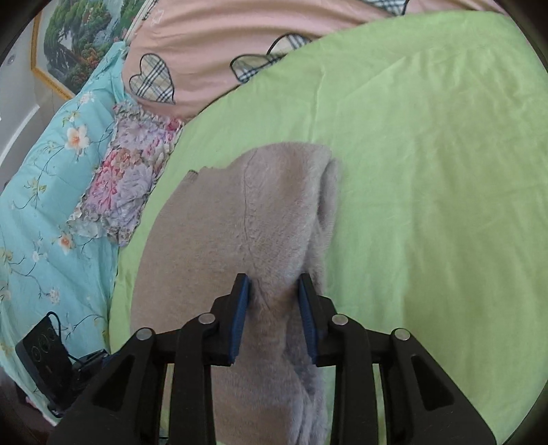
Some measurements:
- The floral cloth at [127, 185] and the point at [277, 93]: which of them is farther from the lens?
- the floral cloth at [127, 185]
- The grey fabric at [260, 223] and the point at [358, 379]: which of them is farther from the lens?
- the grey fabric at [260, 223]
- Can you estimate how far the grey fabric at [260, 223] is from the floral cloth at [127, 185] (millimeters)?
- 566 mm
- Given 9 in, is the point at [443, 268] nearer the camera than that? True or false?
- true
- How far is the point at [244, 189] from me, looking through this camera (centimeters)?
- 17.7 cm
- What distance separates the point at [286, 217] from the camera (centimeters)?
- 13.8 cm
